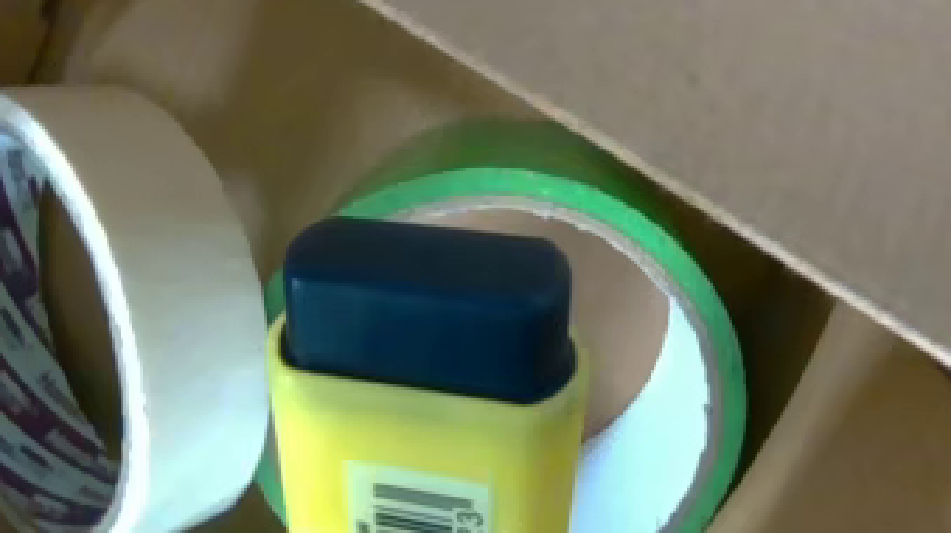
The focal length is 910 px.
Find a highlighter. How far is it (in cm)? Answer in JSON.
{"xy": [427, 366], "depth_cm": 6.7}
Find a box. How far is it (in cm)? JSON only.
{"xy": [876, 35], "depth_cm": 10.6}
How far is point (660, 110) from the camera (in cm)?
9.5
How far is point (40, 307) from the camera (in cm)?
20.8
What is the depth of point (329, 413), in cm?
7.0
